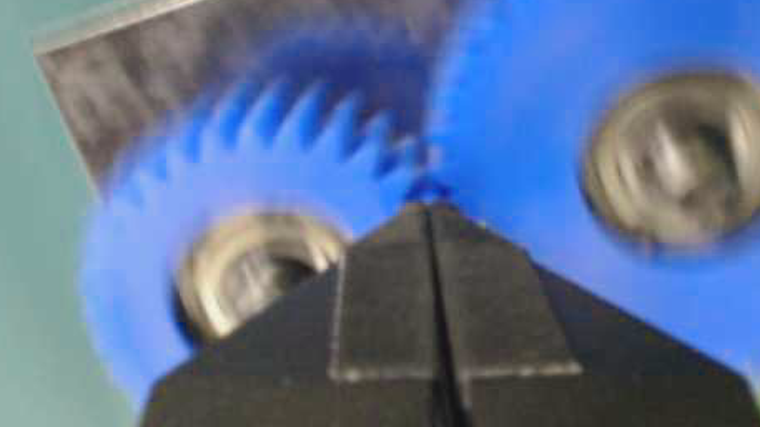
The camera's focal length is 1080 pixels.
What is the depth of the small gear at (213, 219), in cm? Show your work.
True span ≈ 5.6 cm
Edges: (87, 312), (358, 114)
Span in pixels = √((358 - 87)² + (312 - 114)²) = 336 px
Depth = focal length · true span / span in pixels = 1080 · 5.6 / 336 = 18.0 cm
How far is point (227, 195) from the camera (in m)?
0.172
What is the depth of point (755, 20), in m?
0.161
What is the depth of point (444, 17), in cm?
20.3
